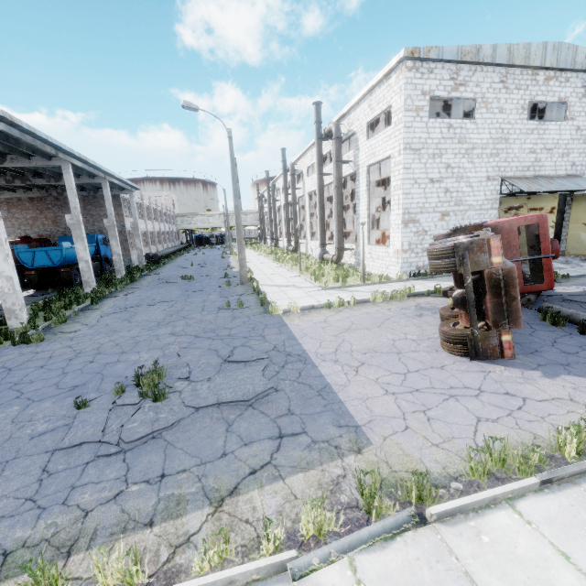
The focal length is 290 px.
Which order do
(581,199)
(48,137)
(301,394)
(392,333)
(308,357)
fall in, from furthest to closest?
(581,199) → (48,137) → (392,333) → (308,357) → (301,394)

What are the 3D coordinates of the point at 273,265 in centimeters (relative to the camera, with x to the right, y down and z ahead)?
(-178, -244, 2642)

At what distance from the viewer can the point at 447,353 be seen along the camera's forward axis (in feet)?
23.8

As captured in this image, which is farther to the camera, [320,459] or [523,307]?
[523,307]

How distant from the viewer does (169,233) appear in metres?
56.0

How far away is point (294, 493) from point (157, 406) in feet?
11.1

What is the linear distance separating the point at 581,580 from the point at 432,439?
1.92 metres

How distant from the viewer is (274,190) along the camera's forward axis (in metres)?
46.3

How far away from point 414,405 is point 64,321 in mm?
13396

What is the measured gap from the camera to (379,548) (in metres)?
3.02

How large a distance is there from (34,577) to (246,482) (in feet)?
7.01

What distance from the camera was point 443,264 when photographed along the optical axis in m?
6.80

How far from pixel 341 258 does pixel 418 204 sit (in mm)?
7499

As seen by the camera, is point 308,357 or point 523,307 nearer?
point 308,357

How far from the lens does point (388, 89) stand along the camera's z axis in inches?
628

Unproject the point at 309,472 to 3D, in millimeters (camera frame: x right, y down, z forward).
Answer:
(219, 2451, 4012)

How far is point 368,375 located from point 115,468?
4827 millimetres

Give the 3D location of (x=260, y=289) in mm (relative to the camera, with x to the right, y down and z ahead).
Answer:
(-1822, -180, 16422)

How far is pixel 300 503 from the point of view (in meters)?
3.57

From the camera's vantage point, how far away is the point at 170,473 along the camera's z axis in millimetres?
4125

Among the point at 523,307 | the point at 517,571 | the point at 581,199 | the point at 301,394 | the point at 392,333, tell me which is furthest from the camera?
the point at 581,199

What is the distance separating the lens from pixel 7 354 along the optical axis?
9.00 metres

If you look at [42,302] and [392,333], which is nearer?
[392,333]
